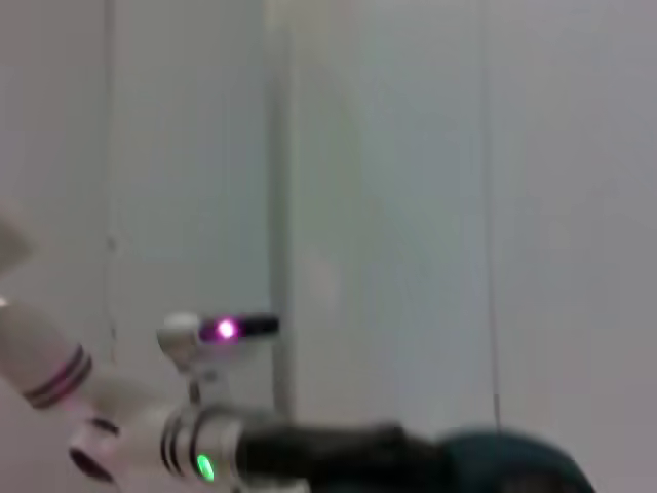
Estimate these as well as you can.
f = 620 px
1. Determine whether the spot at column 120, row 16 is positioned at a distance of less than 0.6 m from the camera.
No
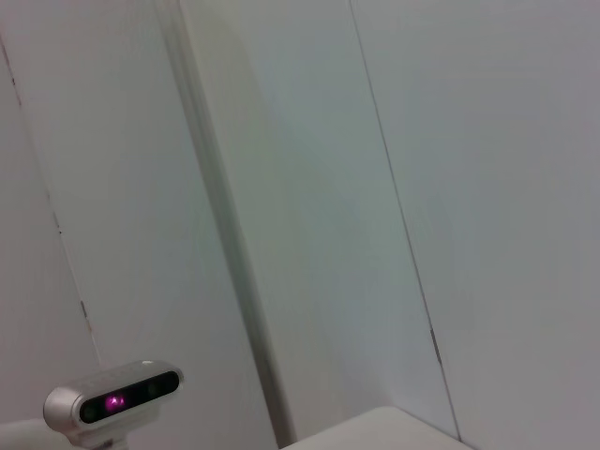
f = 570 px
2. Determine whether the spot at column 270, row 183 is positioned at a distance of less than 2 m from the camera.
Yes
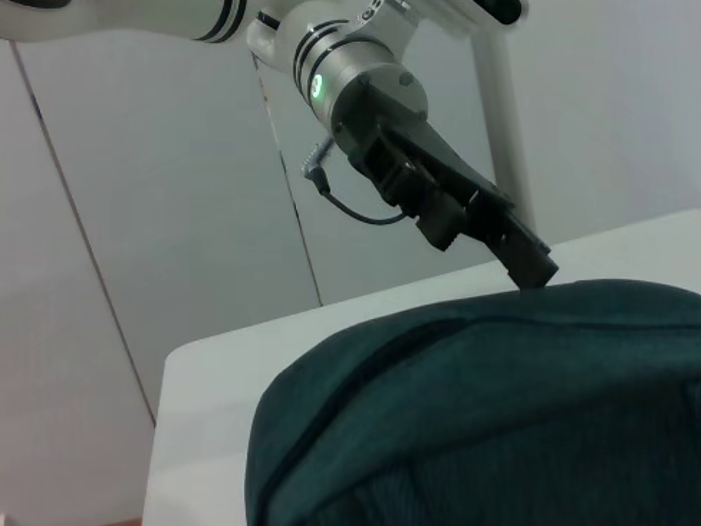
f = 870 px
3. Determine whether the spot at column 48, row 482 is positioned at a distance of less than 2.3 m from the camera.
Yes
